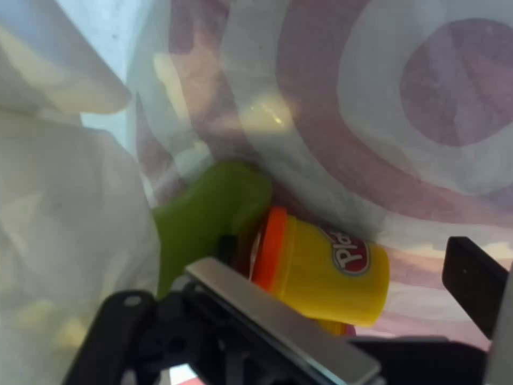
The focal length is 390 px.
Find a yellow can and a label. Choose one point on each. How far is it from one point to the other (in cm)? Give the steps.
Yellow can: pixel (320, 269), depth ≈ 16.4 cm
Label: pixel (349, 246), depth ≈ 17.6 cm
Difference across the image ≈ 1.6 cm
Depth difference = 17.6 − 16.4 = 1.2 cm
Total distance = √(difference across the image² + depth difference²) = √(1.6² + 1.2²) = 2.0 cm
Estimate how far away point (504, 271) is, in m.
0.129
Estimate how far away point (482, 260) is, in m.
0.138
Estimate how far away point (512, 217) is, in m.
0.163
